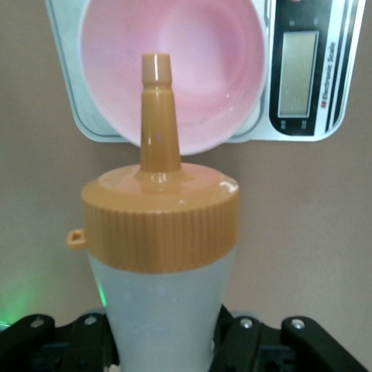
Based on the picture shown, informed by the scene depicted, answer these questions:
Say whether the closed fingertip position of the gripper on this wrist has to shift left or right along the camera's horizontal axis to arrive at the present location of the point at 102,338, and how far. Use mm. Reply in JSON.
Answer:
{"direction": "left", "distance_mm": 23}

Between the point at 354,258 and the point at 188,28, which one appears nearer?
the point at 188,28

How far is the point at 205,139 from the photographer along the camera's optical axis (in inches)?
5.46

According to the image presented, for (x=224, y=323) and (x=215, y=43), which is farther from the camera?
(x=215, y=43)

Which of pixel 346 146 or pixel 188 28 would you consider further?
pixel 346 146

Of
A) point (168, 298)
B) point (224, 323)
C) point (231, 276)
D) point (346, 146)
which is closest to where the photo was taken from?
point (168, 298)

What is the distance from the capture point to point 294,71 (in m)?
0.20

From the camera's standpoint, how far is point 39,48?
253 mm

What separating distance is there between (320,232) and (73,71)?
0.25m

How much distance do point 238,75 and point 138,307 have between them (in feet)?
0.48

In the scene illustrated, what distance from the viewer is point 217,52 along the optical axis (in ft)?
0.61

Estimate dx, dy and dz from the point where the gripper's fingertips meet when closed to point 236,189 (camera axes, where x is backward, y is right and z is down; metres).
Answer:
(-0.105, 0.052, -0.057)

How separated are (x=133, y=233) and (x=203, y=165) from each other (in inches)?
7.71

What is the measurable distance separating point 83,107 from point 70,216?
151 millimetres

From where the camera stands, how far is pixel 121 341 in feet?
0.34

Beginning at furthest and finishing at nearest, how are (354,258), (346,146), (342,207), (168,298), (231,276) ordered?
(231,276) > (354,258) > (342,207) > (346,146) > (168,298)

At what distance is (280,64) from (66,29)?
147mm

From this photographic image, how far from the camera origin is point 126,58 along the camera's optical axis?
0.472 ft

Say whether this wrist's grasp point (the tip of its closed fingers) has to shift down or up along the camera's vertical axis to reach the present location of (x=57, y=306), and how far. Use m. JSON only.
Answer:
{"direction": "down", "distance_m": 0.110}

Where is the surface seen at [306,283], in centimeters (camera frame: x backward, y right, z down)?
(-30.7, 12.5, 10.1)

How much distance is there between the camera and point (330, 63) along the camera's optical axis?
19.3 centimetres

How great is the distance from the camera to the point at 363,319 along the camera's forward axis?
31.2cm

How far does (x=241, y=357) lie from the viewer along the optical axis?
0.09 meters

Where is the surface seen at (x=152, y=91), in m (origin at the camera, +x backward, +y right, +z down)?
(-0.091, -0.010, -0.029)

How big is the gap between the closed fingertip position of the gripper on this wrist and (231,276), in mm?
175

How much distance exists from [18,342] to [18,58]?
0.24 metres

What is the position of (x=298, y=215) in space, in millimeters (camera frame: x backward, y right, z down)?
(-272, 103, 27)
